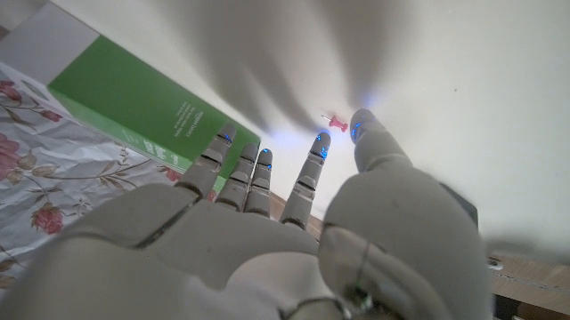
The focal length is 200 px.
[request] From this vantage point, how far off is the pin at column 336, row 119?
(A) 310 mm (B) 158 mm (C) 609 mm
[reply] (B) 158 mm
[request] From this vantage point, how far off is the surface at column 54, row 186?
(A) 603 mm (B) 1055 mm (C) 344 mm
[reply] (C) 344 mm
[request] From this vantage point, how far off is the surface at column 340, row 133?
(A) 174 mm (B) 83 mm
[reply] (A) 174 mm
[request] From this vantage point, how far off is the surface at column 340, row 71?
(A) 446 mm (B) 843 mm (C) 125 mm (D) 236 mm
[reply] (C) 125 mm
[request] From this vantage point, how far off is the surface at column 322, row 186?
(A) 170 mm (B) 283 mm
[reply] (B) 283 mm
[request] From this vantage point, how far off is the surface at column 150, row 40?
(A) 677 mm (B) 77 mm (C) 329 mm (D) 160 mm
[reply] (D) 160 mm
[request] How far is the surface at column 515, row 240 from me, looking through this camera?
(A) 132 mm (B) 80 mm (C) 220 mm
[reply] (C) 220 mm
